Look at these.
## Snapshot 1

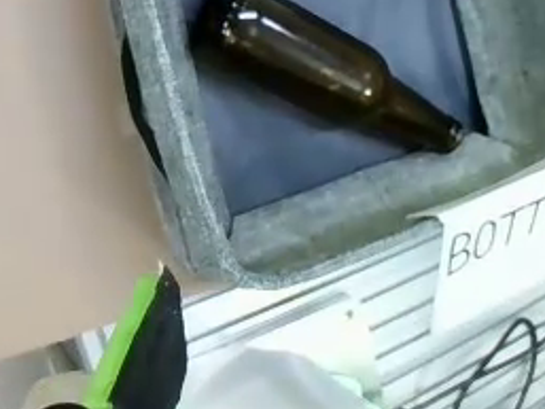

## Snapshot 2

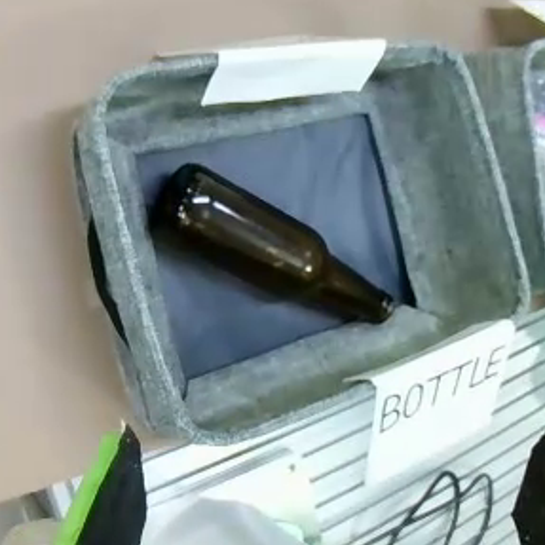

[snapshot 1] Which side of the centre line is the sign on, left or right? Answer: right
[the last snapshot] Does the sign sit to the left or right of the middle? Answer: right
